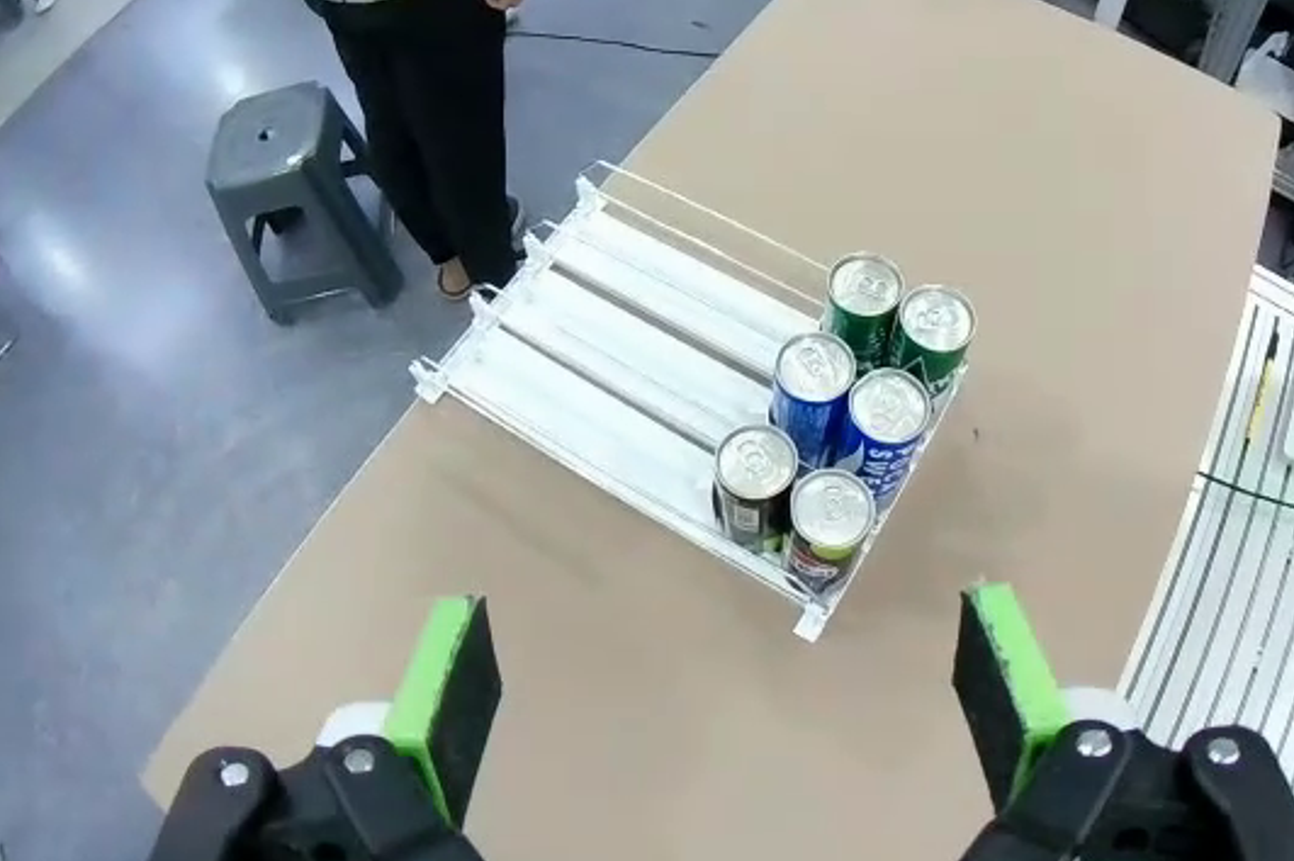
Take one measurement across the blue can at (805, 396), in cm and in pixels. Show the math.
True span ~ 4.7 cm
Edges: (775, 390), (846, 406)
Span in the image = sqrt((846 - 775)**2 + (406 - 390)**2) = 73 px
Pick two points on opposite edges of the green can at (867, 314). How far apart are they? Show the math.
True span ~ 4.4 cm
Edges: (828, 306), (892, 319)
Span in the image = sqrt((892 - 828)**2 + (319 - 306)**2) = 65 px
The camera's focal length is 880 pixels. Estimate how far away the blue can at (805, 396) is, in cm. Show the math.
Depth = focal length * true span / span in the image = 880 * 4.7 / 73 = 56.7 cm
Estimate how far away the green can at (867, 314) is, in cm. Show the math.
Depth = focal length * true span / span in the image = 880 * 4.4 / 65 = 59.6 cm
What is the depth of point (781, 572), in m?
0.612
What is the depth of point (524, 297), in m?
0.746
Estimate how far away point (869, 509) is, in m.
0.524
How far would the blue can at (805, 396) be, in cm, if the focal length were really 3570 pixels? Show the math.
Depth = focal length * true span / span in the image = 3570 * 4.7 / 73 = 229.8 cm
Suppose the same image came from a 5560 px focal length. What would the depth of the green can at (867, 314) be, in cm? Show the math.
Depth = focal length * true span / span in the image = 5560 * 4.4 / 65 = 376.4 cm
